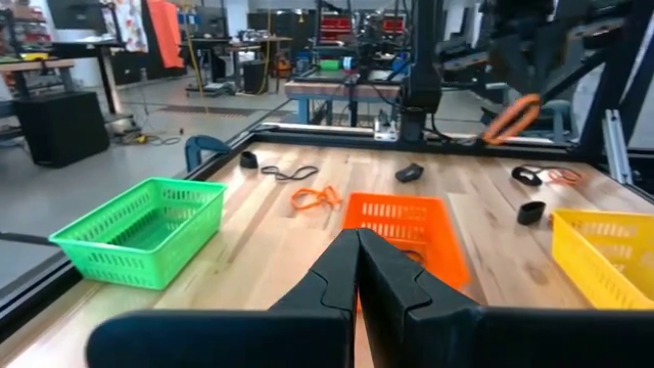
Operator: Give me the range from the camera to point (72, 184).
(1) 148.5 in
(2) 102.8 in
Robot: 2
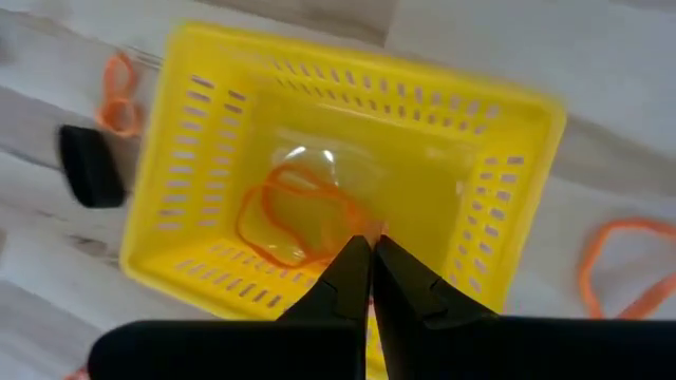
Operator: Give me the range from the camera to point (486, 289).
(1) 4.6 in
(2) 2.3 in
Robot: 1
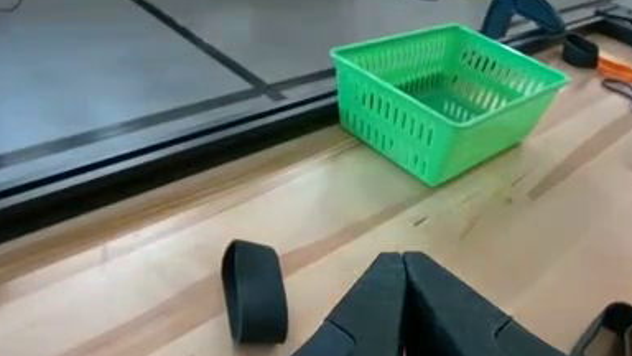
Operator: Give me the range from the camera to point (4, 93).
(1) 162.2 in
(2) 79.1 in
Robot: 2
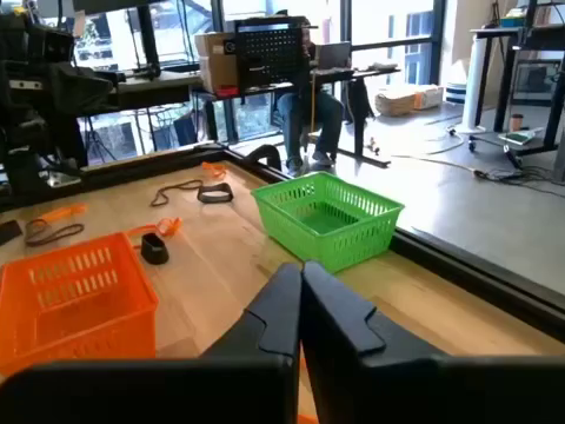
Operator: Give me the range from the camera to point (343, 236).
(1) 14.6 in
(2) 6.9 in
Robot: 1
